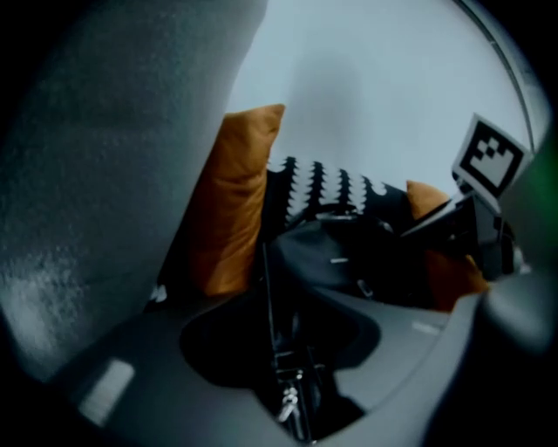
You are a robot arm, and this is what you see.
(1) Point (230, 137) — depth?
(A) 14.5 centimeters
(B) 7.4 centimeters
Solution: A
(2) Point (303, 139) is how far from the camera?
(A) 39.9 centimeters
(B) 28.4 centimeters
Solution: B
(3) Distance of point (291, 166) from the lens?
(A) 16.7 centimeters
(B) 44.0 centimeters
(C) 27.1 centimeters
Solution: C
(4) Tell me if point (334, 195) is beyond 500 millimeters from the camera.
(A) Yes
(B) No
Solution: B
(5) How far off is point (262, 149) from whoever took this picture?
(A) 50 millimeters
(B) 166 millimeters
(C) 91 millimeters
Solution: B
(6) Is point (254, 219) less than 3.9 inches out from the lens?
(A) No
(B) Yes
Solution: A
